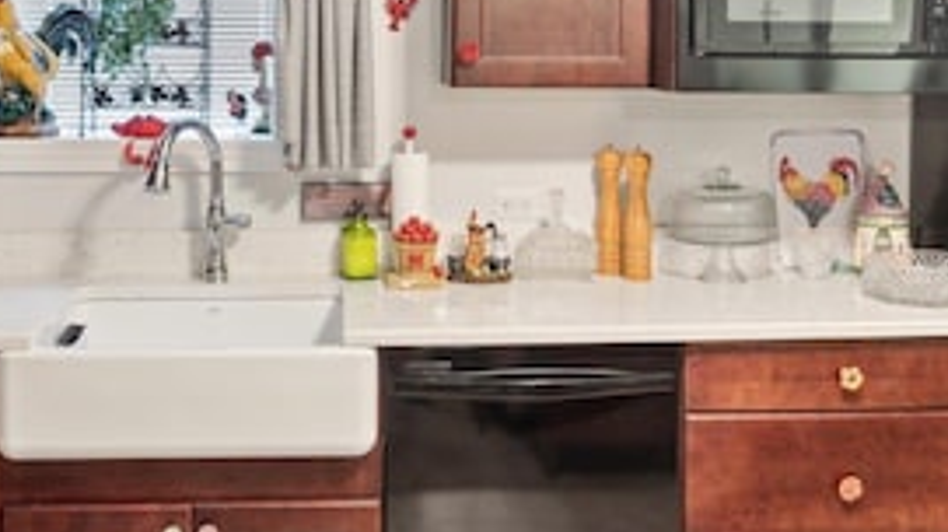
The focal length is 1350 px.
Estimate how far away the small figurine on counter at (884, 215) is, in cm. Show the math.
Edges: (881, 161), (880, 253)
True size ≈ 22.0 cm
Apparent size = √((881 - 880)² + (253 - 161)²) = 92 px
Distance from the camera = focal length × true size / apparent size = 1350 × 22.0 / 92 = 322.8 cm
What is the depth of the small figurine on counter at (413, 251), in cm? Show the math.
Edges: (416, 215), (416, 287)
True size ≈ 16.7 cm
Apparent size = 287 - 215 = 72 px
Distance from the camera = focal length × true size / apparent size = 1350 × 16.7 / 72 = 313.1 cm
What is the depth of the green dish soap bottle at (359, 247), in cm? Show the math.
Edges: (357, 202), (357, 281)
True size ≈ 18.9 cm
Apparent size = 281 - 202 = 79 px
Distance from the camera = focal length × true size / apparent size = 1350 × 18.9 / 79 = 323.0 cm
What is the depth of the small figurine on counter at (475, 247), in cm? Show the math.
Edges: (476, 211), (476, 283)
True size ≈ 16.8 cm
Apparent size = 283 - 211 = 72 px
Distance from the camera = focal length × true size / apparent size = 1350 × 16.8 / 72 = 315.0 cm
